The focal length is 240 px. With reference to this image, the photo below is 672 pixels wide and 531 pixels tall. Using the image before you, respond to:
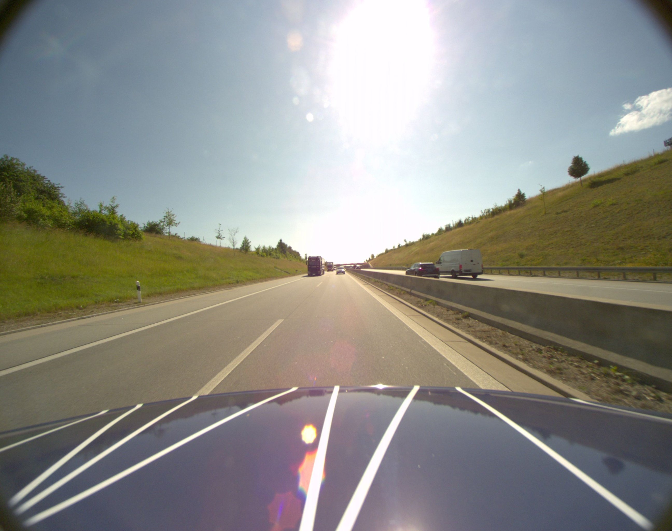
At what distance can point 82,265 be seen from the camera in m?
13.8

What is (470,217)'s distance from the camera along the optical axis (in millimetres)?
78818

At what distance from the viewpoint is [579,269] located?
16.4 m

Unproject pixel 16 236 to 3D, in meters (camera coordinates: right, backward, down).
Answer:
(-18.45, -13.57, -1.84)

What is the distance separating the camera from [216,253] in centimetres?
3653

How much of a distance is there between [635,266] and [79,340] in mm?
27281

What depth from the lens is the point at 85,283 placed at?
11794mm

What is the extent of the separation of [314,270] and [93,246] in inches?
1179

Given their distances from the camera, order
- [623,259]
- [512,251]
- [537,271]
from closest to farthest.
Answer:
1. [623,259]
2. [537,271]
3. [512,251]

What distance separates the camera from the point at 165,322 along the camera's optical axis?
7.95 meters

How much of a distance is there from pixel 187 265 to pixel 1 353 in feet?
59.9

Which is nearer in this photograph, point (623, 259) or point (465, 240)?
point (623, 259)

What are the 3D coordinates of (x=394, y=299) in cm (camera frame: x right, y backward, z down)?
(270, -1122, 149)

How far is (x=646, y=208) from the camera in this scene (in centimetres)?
2211

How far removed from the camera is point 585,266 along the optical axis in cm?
1792

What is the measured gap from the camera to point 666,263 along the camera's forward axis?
14093mm

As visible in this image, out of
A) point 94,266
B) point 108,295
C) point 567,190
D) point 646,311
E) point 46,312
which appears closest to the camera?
point 646,311

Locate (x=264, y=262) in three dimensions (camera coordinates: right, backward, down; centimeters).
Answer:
(-1539, -4994, -121)

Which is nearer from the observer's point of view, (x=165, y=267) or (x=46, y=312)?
(x=46, y=312)

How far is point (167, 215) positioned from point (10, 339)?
33151 millimetres

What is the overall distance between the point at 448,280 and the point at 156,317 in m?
15.3

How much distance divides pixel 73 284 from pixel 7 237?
6.42 meters

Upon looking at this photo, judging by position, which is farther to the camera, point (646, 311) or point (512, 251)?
point (512, 251)
